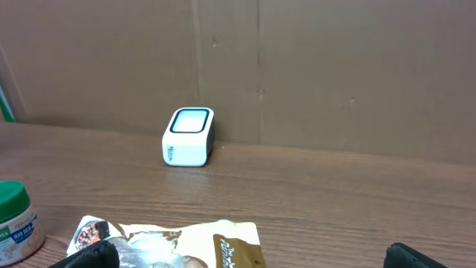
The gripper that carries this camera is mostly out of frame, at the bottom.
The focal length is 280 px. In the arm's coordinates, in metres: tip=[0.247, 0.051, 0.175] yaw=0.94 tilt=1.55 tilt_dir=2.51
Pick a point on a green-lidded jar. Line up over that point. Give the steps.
Green-lidded jar: at (11, 232)
Where the gripper would land: below the picture
Offset right in the picture ≈ -0.284 m
Offset up in the picture ≈ 0.177 m
Picture right, in the arm's axes = (cos(yaw), sin(yaw)) = (cos(0.94), sin(0.94)) = (0.590, 0.808)
Picture up, in the arm's axes = (-sin(yaw), cos(yaw)) = (-0.808, 0.590)
Move = offset right × picture right + offset up × picture up = -0.284 × (0.590, 0.808) + 0.177 × (-0.808, 0.590) = (-0.311, -0.125) m
New position = tip + move = (0.247, 0.051) + (-0.311, -0.125) = (-0.064, -0.074) m
Distance to move = √((-0.311)² + (-0.125)²) = 0.335 m
Lined up to begin with (within 0.02 m)? 0.335 ≥ 0.02, so no
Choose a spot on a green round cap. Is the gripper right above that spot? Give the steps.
Green round cap: at (3, 196)
Where the gripper would land: below the picture
Offset right in the picture ≈ -0.292 m
Offset up in the picture ≈ 0.195 m
Picture right, in the arm's axes = (cos(yaw), sin(yaw)) = (cos(0.94), sin(0.94)) = (0.590, 0.808)
Picture up, in the arm's axes = (-sin(yaw), cos(yaw)) = (-0.808, 0.590)
Move = offset right × picture right + offset up × picture up = -0.292 × (0.590, 0.808) + 0.195 × (-0.808, 0.590) = (-0.330, -0.121) m
New position = tip + move = (0.247, 0.051) + (-0.330, -0.121) = (-0.083, -0.070) m
Distance to move = √((-0.330)² + (-0.121)²) = 0.351 m
Lined up (within 0.02 m)? 0.351 ≥ 0.02, so no
